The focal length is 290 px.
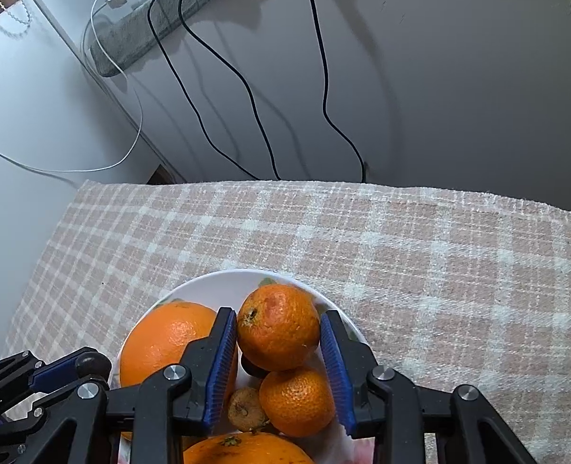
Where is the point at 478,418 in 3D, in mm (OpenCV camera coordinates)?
(53, 49, 54)

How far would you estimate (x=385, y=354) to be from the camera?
0.480ft

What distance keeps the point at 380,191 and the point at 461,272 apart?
3.34 inches

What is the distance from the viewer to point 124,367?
12.3 cm

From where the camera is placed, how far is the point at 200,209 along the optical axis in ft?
0.883

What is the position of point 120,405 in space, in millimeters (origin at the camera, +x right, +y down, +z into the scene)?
(-47, 49, 63)

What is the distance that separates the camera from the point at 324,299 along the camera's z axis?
5.52 inches

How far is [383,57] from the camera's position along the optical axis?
0.275m

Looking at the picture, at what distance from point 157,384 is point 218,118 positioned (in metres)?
0.461

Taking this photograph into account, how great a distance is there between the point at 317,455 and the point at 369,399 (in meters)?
0.078

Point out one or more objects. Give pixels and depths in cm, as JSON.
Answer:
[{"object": "mandarin", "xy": [279, 334], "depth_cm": 11.3}, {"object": "small brownish fruit", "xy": [245, 407], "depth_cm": 12.8}]

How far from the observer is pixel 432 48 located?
23.9cm

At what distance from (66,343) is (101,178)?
1.181 feet

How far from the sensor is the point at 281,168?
1.693ft

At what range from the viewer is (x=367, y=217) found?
0.659 ft

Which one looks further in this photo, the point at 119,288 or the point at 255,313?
the point at 119,288

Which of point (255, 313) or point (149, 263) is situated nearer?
point (255, 313)

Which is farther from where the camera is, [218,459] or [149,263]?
[149,263]
